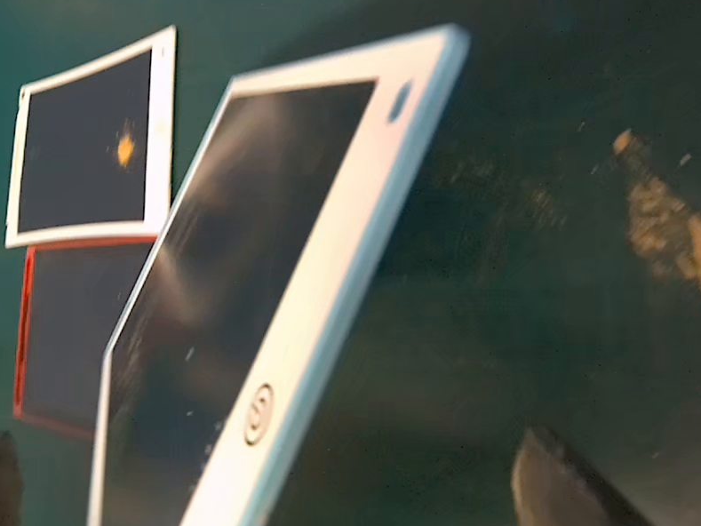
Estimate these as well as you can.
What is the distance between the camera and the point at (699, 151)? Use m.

0.277 m

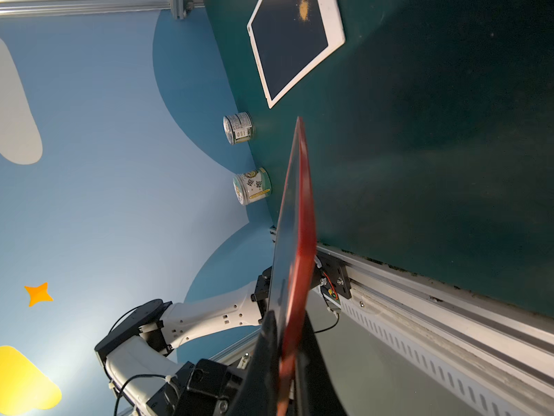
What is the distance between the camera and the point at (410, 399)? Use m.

0.365 m

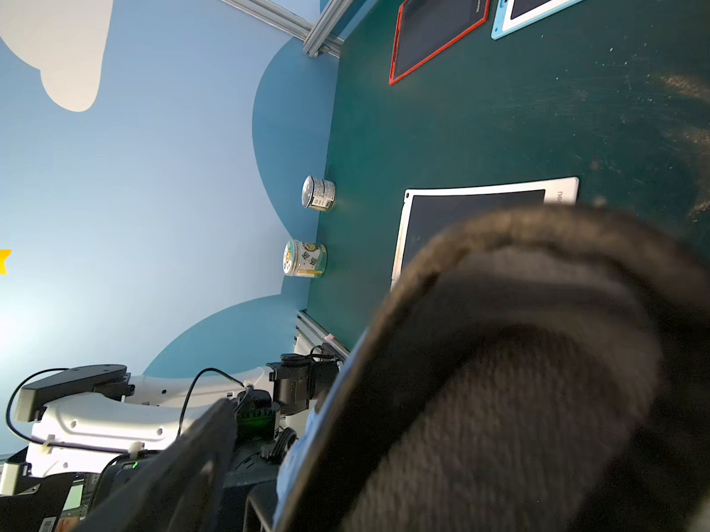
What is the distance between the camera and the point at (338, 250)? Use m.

0.686 m

